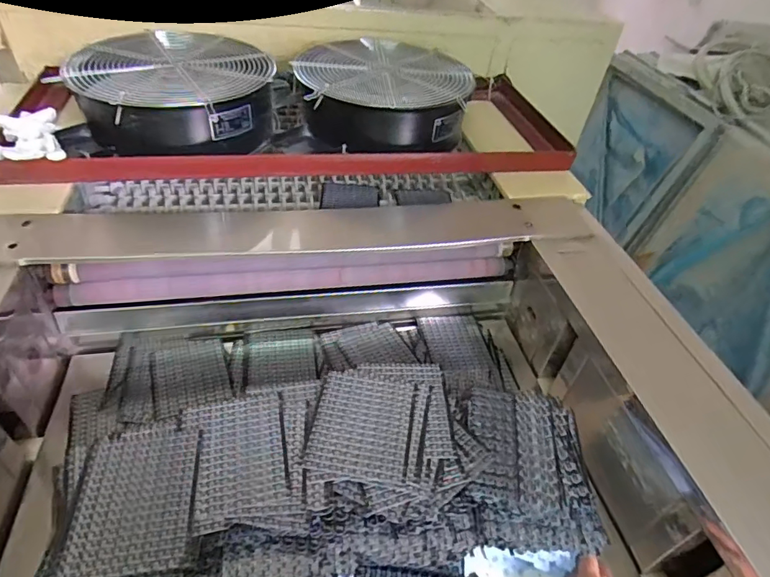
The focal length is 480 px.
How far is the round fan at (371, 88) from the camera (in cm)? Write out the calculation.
Edge pixels: (299, 89), (475, 85)
True size ≈ 32.4 cm
Apparent size = √((475 - 299)² + (89 - 85)²) = 176 px
Distance from the camera = focal length × true size / apparent size = 480 × 32.4 / 176 = 88.4 cm
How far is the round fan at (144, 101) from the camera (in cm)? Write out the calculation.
Edge pixels: (40, 80), (272, 80)
True size ≈ 38.9 cm
Apparent size = 272 - 40 = 232 px
Distance from the camera = focal length × true size / apparent size = 480 × 38.9 / 232 = 80.5 cm
